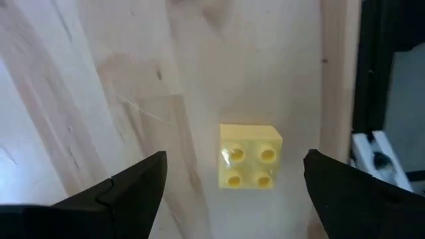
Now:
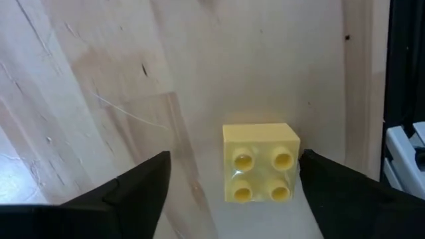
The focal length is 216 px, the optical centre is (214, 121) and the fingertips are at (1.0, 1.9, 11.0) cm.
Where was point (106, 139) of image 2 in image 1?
[120, 131]
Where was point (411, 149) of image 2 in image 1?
[370, 153]
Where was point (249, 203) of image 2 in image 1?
[239, 189]
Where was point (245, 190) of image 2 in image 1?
[236, 178]
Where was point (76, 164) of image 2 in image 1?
[92, 151]
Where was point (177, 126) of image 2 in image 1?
[182, 123]
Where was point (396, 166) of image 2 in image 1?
[358, 166]
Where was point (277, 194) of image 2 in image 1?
[262, 182]
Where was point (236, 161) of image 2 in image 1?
[230, 154]
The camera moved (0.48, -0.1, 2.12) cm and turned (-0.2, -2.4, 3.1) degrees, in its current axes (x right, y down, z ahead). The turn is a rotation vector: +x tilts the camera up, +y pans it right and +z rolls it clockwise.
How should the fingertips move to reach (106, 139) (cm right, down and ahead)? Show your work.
Same point in image 1: (120, 131)
Lens distortion: small
With the camera's turn undone = (120, 131) rotated by (0.2, 2.4, -3.1) degrees = (131, 135)
Shift in x = 131 − 106 = 25 px
Pixels from centre = 131 − 214 = -83 px
Depth = (focal length × move right − pixels from centre × move ahead) / shift = (216 × 0.48 − (-83) × 2.12) / 25 = (103.68 − (-175.96)) / 25 = 279.64 / 25 = 11.2 cm
Right of the camera = (x − centre x) × depth / focal length = (106 − 214) × 11.2 / 216 = -5.6 cm
Down from the camera = (y − centre y) × depth / focal length = (139 − 121) × 11.2 / 216 = 0.9 cm
Offset = (right, down, depth) − fingertips = (-5.6, 0.9, 11.2) − (1.0, 1.9, 11.0) = (-6.6, -1.0, 0.2) cm
Between the fingers? no
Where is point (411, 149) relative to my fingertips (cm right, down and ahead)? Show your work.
Same point in image 1: (370, 153)
Lens distortion: small
With the camera's turn undone = (370, 153) rotated by (0.2, 2.4, -3.1) degrees = (386, 144)
Shift in x = 386 − 411 = -25 px
Pixels from centre = 386 − 214 = 172 px
Depth = (focal length × move right − pixels from centre × move ahead) / shift = (216 × 0.48 − 172 × 2.12) / (-25) = (103.68 − 364.64) / (-25) = -260.96 / (-25) = 10.4 cm
Right of the camera = (x − centre x) × depth / focal length = (411 − 214) × 10.4 / 216 = 9.5 cm
Down from the camera = (y − centre y) × depth / focal length = (149 − 121) × 10.4 / 216 = 1.3 cm
Offset = (right, down, depth) − fingertips = (9.5, 1.3, 10.4) − (1.0, 1.9, 11.0) = (8.5, -0.6, -0.6) cm
Between the fingers? no
